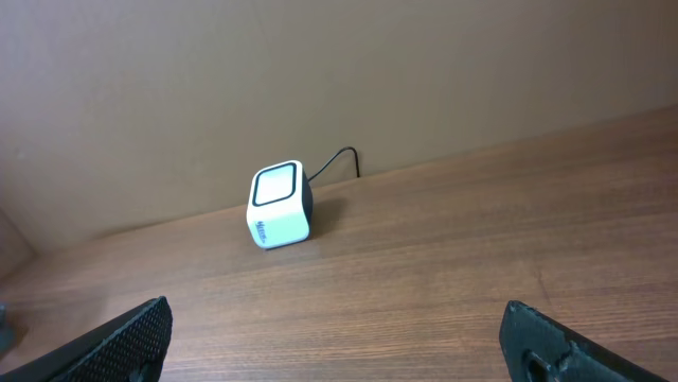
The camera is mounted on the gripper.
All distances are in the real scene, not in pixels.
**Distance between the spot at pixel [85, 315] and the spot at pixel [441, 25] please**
69.0 centimetres

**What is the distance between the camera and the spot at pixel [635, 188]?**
37.2 centimetres

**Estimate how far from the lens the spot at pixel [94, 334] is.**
6.9 centimetres

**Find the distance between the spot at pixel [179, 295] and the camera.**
48.4 centimetres

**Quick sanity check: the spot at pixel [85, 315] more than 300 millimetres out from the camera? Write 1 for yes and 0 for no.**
1

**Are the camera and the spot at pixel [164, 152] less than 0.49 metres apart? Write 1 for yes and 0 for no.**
0

